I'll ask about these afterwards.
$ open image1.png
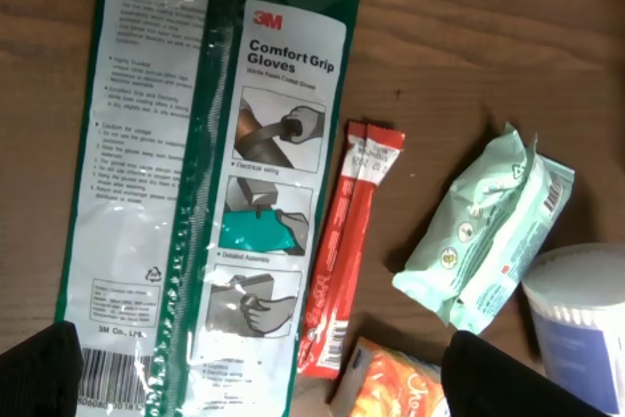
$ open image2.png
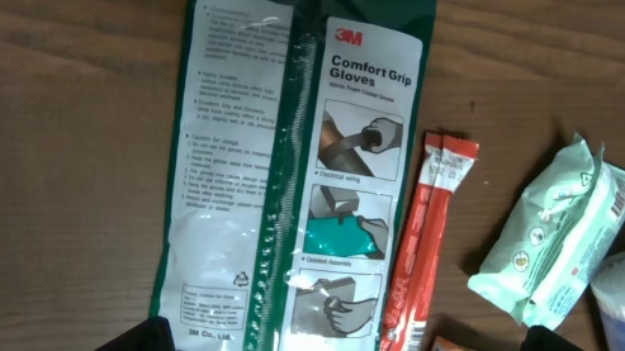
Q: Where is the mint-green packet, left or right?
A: right
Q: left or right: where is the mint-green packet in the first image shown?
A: right
